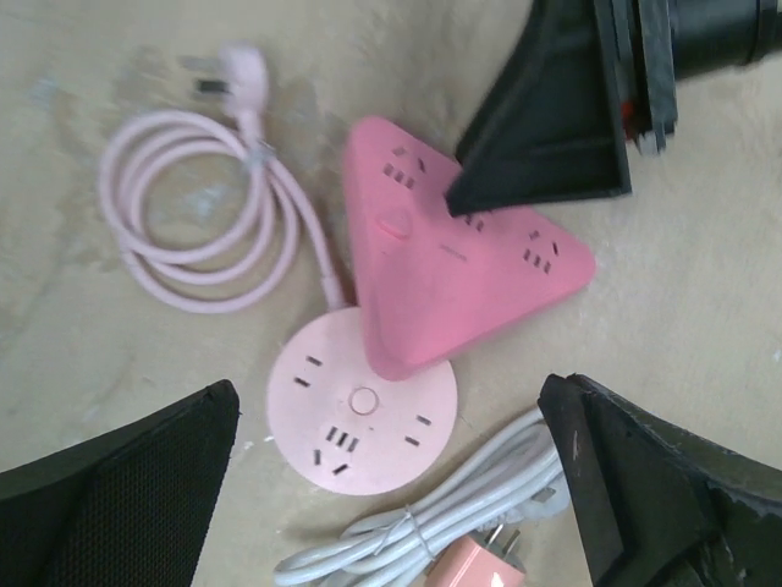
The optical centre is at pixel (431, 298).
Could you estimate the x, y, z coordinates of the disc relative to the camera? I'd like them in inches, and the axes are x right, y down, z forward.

-1.6, 2.8, 11.6

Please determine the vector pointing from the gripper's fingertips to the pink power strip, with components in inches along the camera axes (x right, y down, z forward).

0.8, -1.4, 4.4

